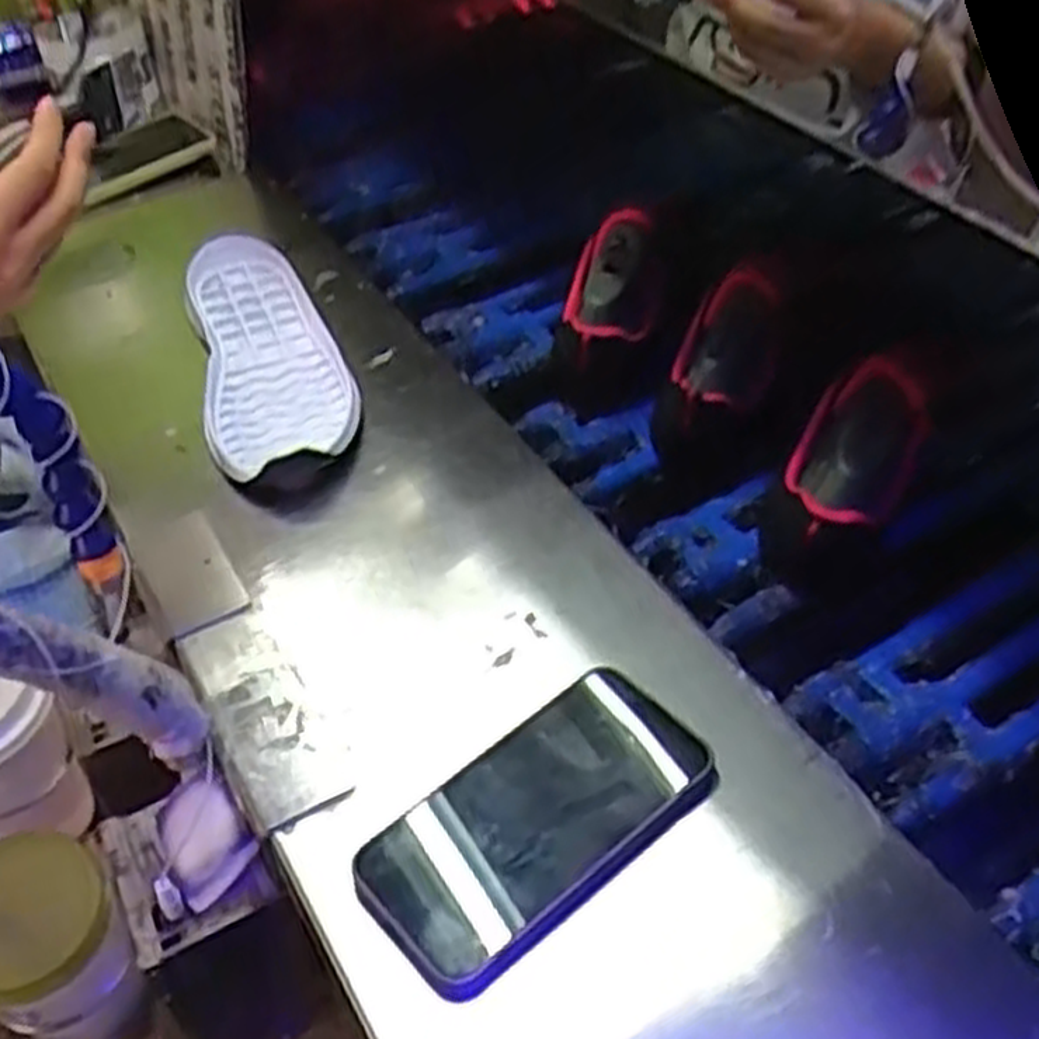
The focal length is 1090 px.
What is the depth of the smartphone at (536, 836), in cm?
49.1
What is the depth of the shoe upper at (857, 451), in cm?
61.6
